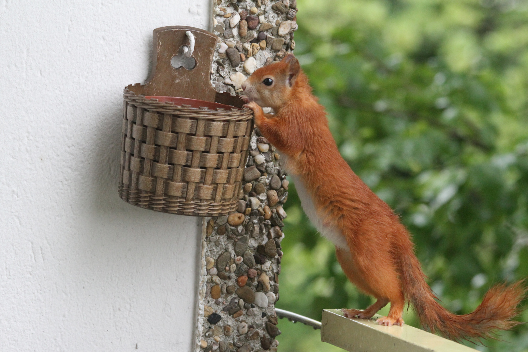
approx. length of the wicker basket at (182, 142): 167 mm
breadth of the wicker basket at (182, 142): 114 mm
